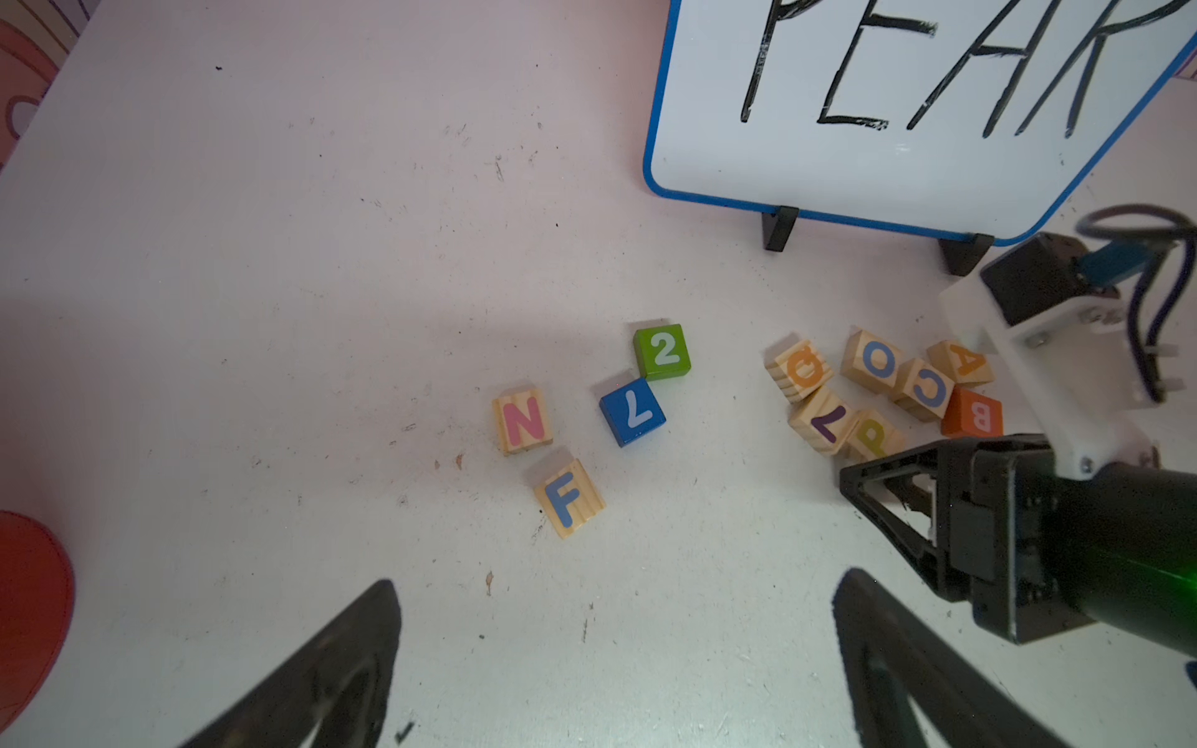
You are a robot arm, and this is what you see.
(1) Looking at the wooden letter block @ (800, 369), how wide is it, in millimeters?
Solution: 34
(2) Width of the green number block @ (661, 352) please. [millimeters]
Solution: 32
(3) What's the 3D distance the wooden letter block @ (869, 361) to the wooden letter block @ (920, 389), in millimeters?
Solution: 37
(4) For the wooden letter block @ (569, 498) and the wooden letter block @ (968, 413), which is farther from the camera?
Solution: wooden letter block @ (968, 413)
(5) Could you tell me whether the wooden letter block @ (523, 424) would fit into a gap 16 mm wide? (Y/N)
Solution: N.
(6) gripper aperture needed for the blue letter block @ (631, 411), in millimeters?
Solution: 31
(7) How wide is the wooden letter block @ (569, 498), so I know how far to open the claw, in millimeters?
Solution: 29
